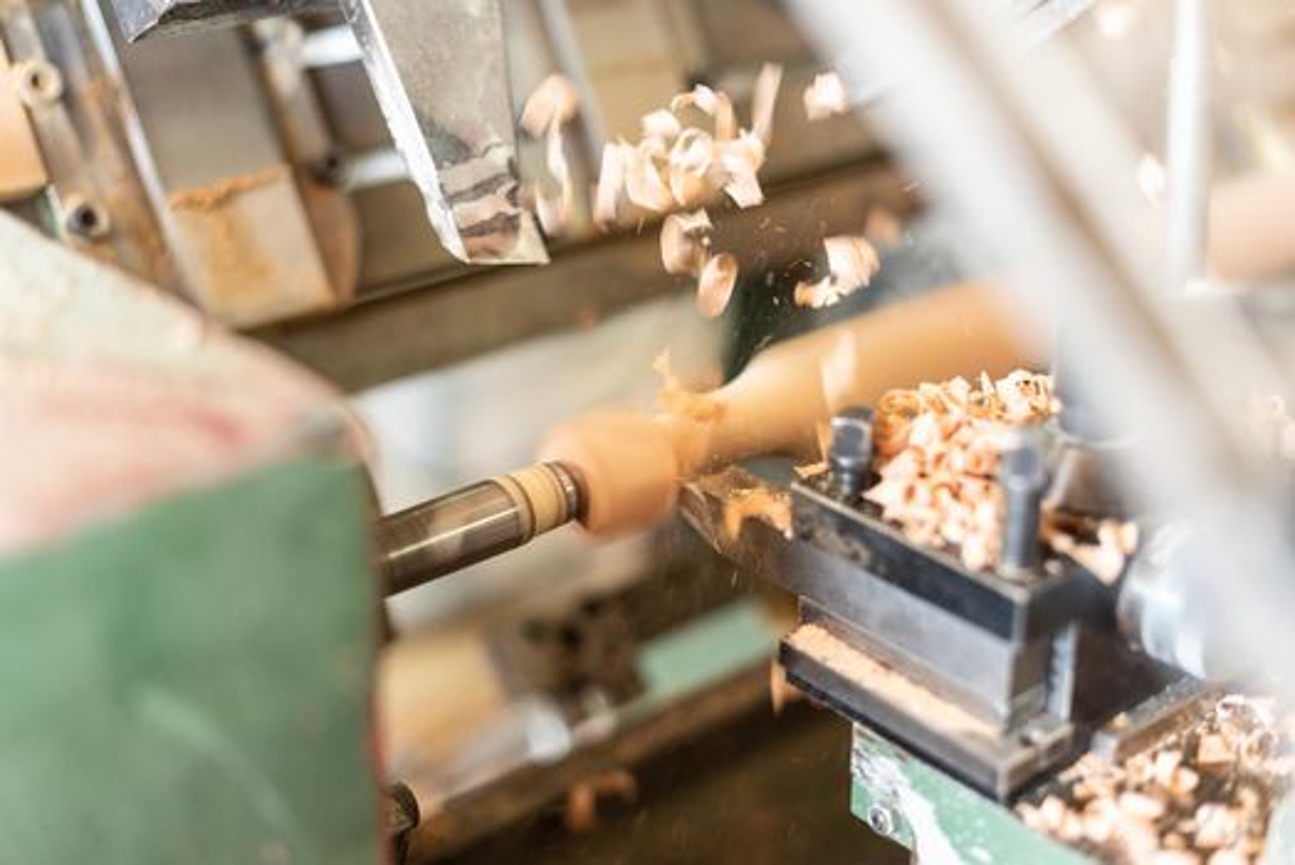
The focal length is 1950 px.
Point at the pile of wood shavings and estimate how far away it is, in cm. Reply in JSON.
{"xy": [952, 458], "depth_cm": 84.8}
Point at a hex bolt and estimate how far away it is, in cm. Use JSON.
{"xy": [1021, 497], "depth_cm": 77.1}
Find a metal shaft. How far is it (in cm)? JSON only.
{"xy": [473, 525], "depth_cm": 87.4}
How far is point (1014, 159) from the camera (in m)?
0.581
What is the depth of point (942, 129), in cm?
58.1
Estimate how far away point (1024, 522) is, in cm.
77.8
